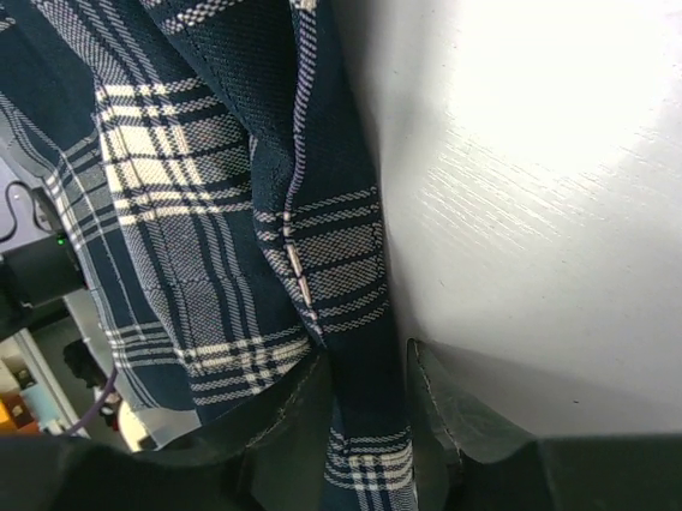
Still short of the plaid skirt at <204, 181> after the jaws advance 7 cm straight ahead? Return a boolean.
False
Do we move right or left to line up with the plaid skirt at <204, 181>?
Left
